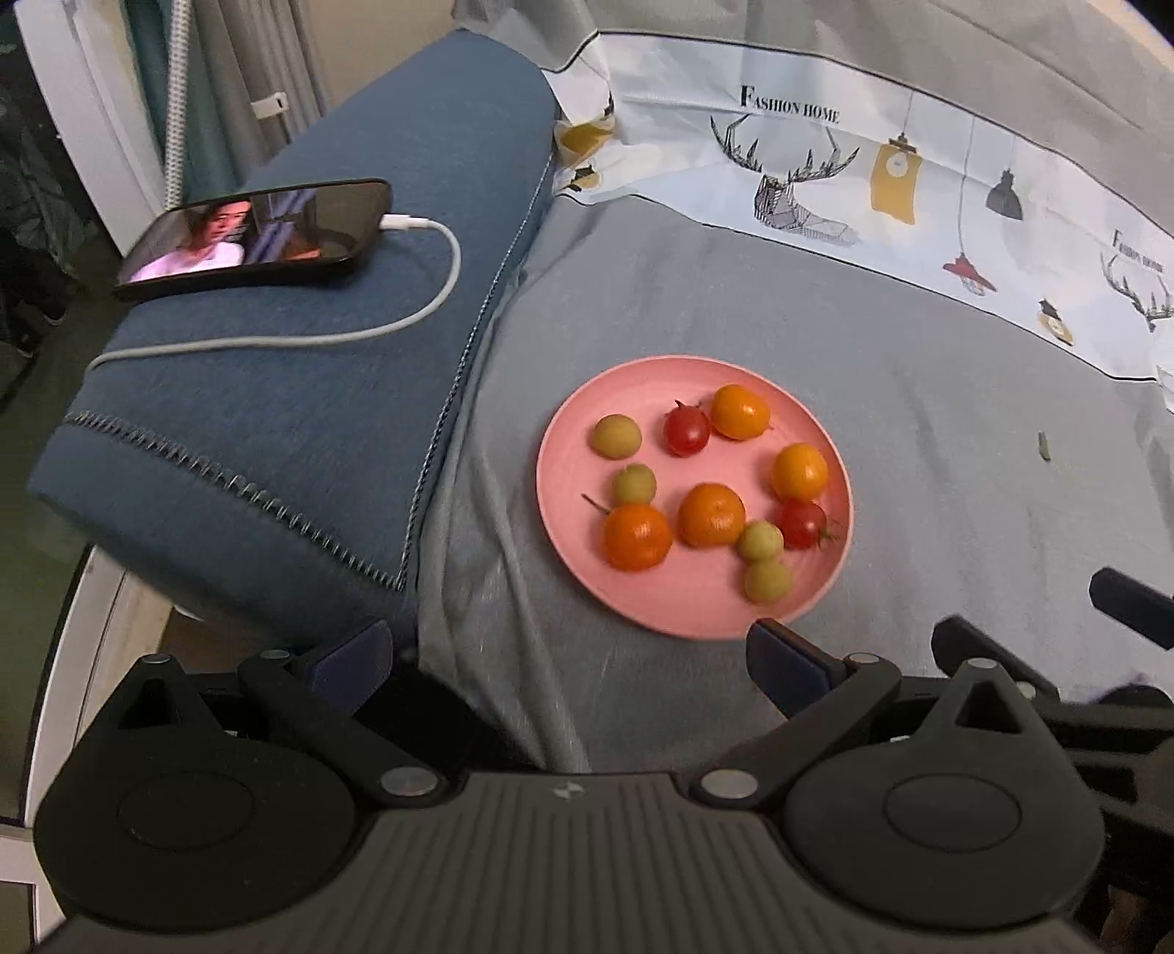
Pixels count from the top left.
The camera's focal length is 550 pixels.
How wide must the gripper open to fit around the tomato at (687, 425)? 1.2 inches
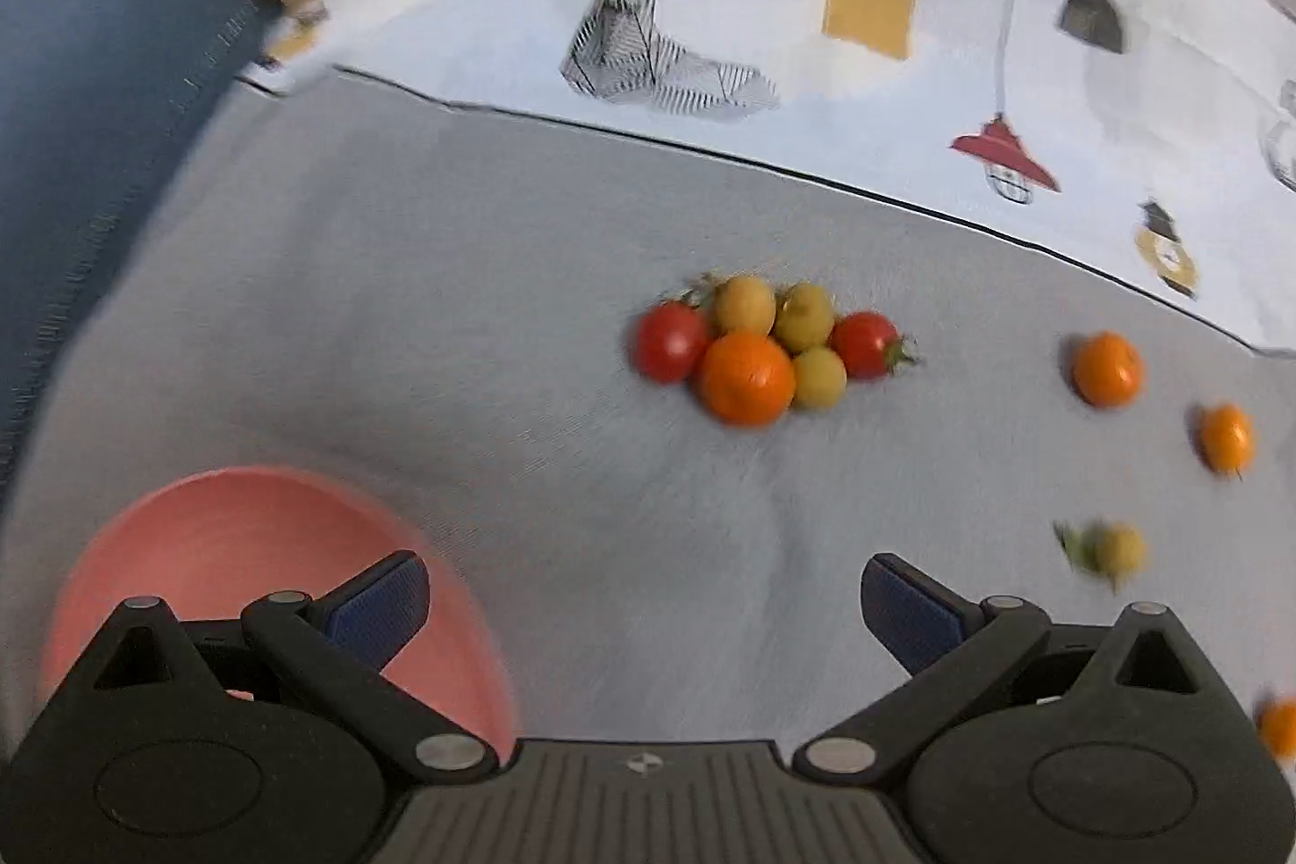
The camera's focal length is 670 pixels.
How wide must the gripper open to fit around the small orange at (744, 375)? 1.5 inches
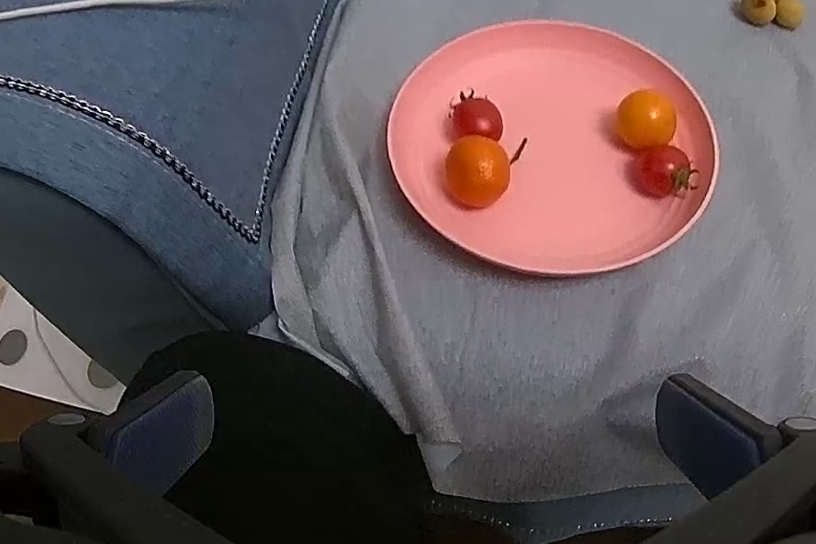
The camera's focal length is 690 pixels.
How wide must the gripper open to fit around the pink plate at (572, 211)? 7.8 inches
